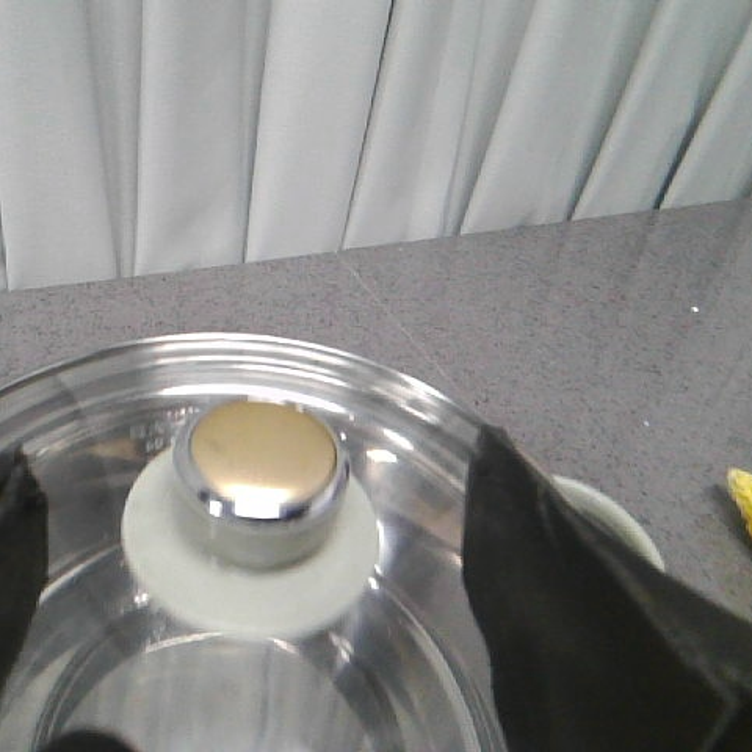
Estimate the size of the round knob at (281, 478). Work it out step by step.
Real size ≈ 4.2 cm
Edges: (183, 495), (348, 468)
Size in pixels = √((348 − 183)² + (495 − 468)²) = 167 px
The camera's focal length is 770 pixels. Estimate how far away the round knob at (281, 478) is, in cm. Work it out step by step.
Depth = focal length × real size / size in pixels = 770 × 4.2 / 167 = 19.4 cm
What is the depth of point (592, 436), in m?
0.512
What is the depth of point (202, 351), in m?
0.317
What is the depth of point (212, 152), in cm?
57.5
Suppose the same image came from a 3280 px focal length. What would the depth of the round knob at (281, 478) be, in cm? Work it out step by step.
Depth = focal length × real size / size in pixels = 3280 × 4.2 / 167 = 82.5 cm
